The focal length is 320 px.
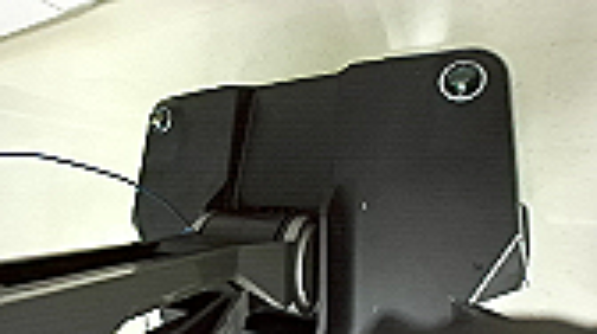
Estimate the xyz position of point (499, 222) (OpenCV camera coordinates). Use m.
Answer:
(0.236, 0.065, 0.377)

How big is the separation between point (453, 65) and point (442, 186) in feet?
0.514

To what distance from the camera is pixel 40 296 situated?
16.7 centimetres

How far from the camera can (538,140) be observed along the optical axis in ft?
1.971

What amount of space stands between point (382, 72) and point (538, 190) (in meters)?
0.393

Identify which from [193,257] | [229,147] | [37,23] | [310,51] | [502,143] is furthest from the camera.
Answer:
[37,23]

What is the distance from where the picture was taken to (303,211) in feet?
1.524

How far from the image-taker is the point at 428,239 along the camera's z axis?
402 mm

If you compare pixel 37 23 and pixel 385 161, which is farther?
pixel 37 23

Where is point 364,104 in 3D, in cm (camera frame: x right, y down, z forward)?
(9.5, -8.9, 46.0)

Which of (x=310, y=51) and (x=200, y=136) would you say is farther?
(x=310, y=51)

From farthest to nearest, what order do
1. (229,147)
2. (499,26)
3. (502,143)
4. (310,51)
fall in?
1. (310,51)
2. (499,26)
3. (229,147)
4. (502,143)

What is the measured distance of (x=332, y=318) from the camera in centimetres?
41.1

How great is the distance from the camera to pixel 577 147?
576mm

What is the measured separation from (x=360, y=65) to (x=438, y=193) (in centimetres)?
21.3

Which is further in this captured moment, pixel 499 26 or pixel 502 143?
pixel 499 26

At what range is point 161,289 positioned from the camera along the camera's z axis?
0.235 meters

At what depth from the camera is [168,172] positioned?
0.617 metres

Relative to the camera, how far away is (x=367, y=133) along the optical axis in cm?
45.1

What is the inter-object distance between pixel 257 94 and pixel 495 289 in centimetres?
48.2

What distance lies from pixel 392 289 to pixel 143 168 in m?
0.518

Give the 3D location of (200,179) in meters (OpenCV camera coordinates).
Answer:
(-0.174, 0.023, 0.575)

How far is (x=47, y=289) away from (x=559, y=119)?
2.497 ft
